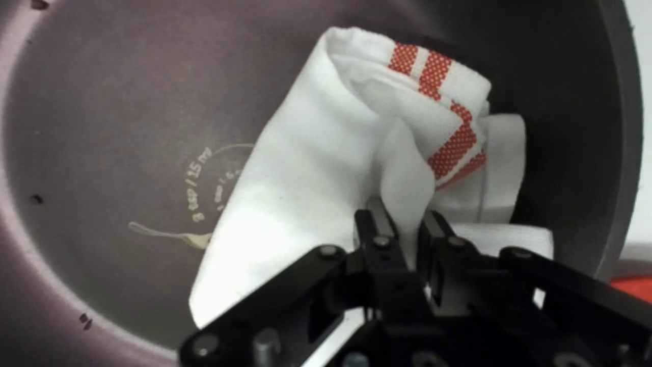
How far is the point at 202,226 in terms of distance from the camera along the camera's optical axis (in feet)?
0.658

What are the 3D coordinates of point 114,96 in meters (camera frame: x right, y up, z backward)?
(-0.099, 0.042, -0.175)

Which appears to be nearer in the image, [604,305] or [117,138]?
[604,305]

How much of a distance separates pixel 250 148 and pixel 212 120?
0.88 inches

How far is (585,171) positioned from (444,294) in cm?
7.0

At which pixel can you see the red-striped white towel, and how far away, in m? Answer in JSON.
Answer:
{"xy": [316, 168], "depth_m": 0.163}

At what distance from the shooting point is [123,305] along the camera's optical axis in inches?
8.56

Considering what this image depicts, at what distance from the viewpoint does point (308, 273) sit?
109 millimetres

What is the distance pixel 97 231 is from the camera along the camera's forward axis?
0.654ft

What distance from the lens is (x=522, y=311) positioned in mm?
91

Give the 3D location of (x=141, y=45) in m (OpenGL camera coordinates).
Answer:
(-0.083, 0.062, -0.168)

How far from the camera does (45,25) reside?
0.535 ft

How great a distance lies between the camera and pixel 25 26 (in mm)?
163

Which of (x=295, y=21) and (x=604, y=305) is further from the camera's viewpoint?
(x=295, y=21)

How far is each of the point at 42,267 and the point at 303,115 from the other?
170mm

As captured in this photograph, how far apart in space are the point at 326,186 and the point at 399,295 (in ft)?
0.248

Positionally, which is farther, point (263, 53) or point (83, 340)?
point (83, 340)

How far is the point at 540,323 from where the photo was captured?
8.6 cm
